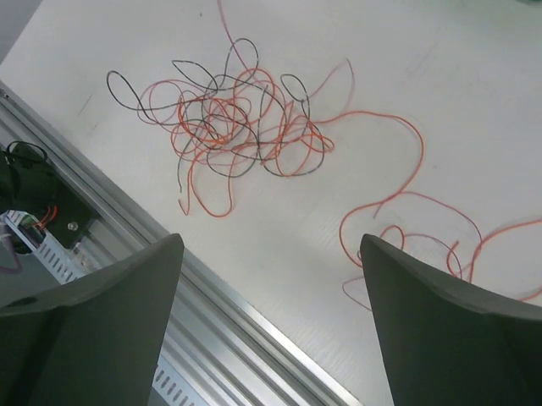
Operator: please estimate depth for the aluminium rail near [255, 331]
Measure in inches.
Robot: 15.7in
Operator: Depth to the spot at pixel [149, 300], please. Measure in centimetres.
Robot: 11.3cm
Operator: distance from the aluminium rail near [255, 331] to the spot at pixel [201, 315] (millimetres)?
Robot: 73mm
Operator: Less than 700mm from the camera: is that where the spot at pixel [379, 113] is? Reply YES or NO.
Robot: YES
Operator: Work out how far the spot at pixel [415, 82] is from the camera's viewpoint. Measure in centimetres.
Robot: 38.7cm
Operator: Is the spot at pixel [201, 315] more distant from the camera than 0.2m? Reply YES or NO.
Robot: YES
